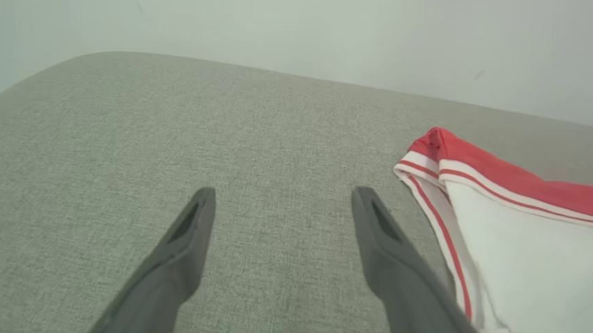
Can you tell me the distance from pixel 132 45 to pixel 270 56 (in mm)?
247

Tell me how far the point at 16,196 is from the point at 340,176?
0.22 m

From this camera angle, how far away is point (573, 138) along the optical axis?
377 mm

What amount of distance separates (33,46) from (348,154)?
2.160 feet

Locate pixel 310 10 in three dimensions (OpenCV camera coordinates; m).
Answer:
(0.022, -0.250, 0.551)

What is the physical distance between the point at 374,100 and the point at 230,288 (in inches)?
11.27

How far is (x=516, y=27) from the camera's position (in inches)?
21.45

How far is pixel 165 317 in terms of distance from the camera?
70 mm

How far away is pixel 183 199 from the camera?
21.0 centimetres

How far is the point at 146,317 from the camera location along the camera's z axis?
63mm

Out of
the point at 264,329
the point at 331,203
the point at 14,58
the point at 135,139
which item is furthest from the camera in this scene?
the point at 14,58

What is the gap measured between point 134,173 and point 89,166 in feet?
0.11

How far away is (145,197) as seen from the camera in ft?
0.68

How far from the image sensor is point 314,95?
0.37 m

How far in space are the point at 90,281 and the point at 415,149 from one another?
231 millimetres

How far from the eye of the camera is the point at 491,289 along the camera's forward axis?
17.7cm

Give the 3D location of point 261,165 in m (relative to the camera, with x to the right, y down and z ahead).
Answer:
(-0.026, 0.000, 0.246)

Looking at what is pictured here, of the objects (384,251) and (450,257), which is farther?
(450,257)

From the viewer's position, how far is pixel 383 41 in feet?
1.87

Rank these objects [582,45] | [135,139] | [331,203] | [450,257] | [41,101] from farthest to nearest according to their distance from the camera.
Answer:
1. [582,45]
2. [41,101]
3. [135,139]
4. [331,203]
5. [450,257]

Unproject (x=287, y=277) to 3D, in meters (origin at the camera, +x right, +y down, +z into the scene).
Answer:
(-0.005, 0.061, 0.178)
